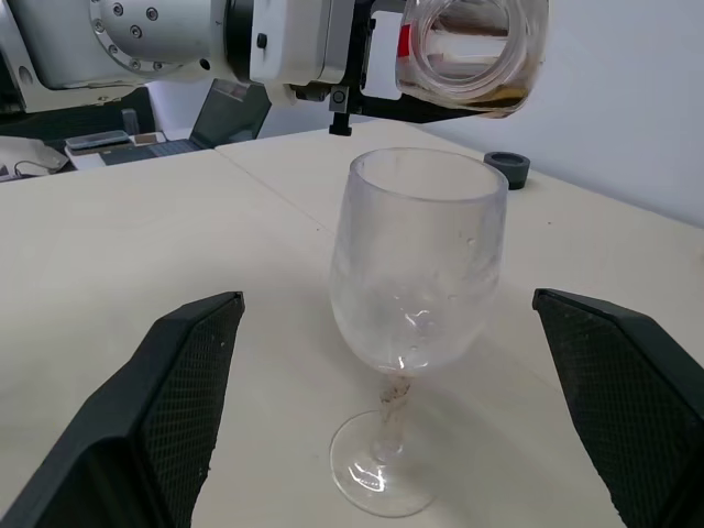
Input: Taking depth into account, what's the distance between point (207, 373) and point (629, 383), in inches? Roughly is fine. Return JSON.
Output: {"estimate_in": 3}
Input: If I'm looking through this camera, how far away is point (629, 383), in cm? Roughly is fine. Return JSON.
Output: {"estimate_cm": 7}
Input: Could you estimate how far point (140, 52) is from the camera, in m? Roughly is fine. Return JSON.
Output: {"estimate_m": 0.22}
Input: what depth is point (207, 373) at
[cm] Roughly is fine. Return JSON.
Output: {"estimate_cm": 8}
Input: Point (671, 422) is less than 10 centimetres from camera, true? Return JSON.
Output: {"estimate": true}
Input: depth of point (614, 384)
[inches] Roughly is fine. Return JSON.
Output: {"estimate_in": 3}
